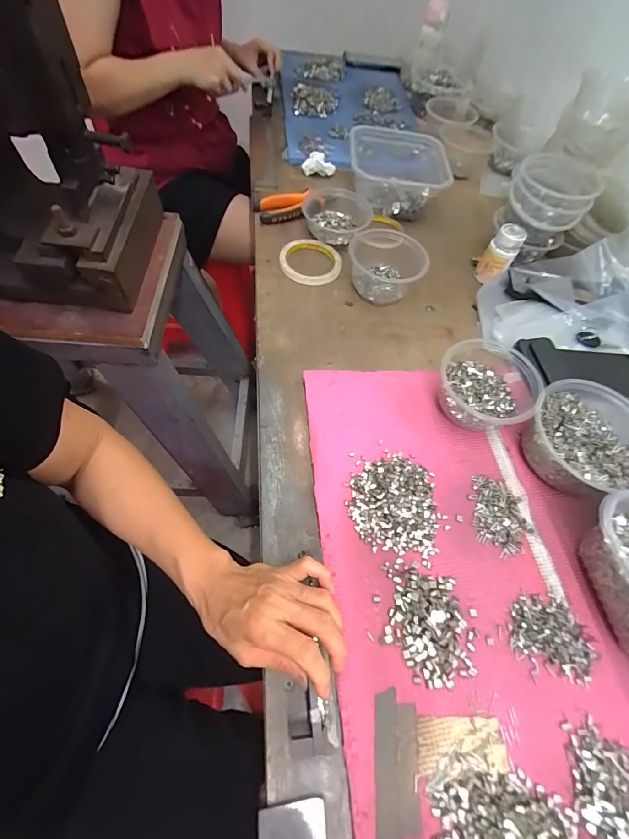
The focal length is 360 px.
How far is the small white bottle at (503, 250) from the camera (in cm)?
57.6
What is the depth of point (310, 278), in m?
0.575
